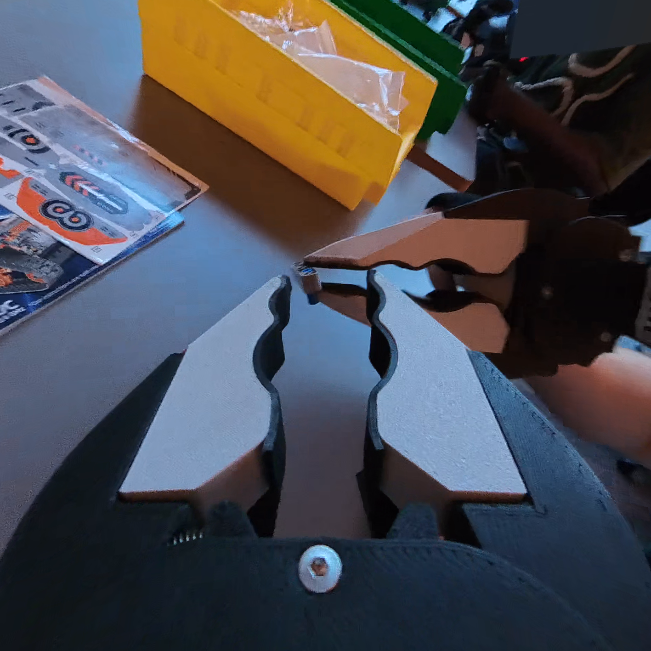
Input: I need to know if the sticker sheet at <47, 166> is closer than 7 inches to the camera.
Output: no
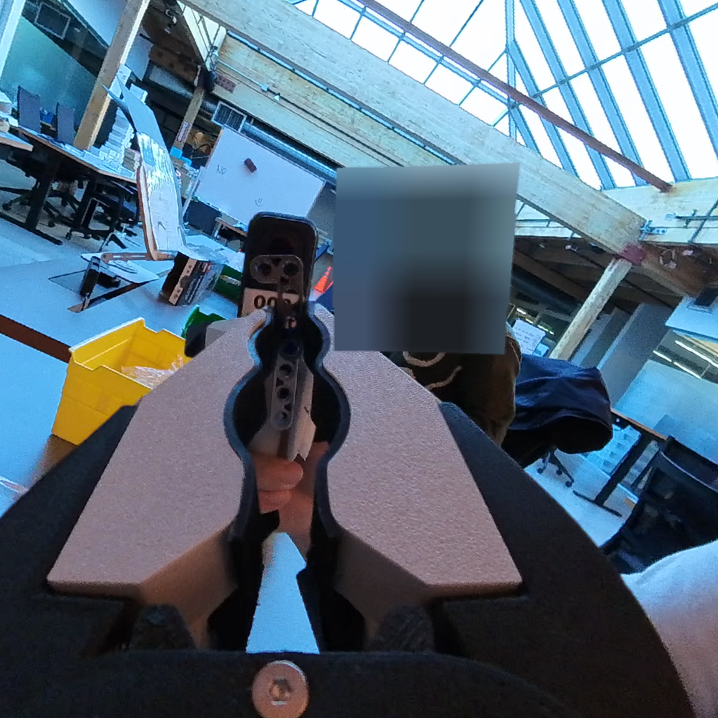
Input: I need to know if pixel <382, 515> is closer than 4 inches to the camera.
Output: yes
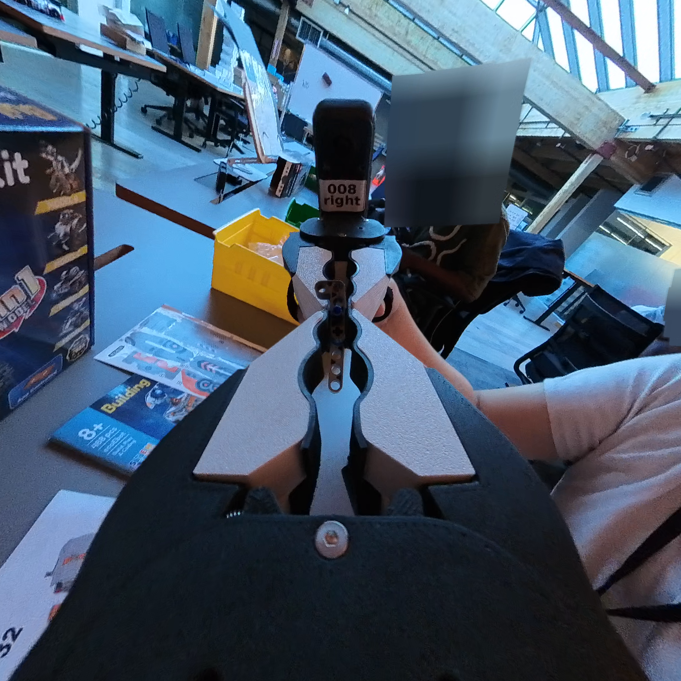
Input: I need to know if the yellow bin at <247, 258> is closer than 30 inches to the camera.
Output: yes
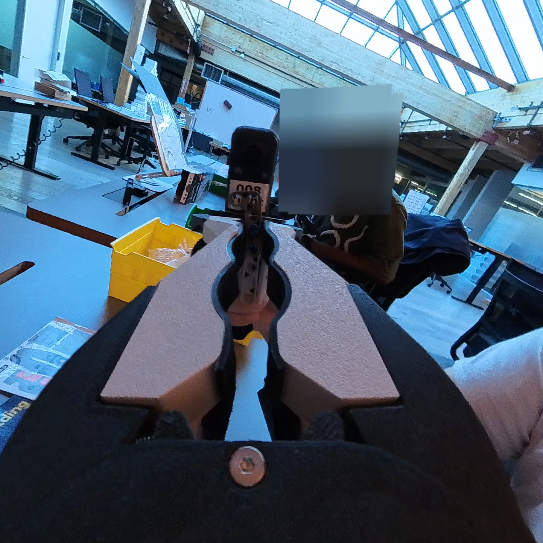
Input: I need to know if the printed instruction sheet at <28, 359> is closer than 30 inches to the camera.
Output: yes
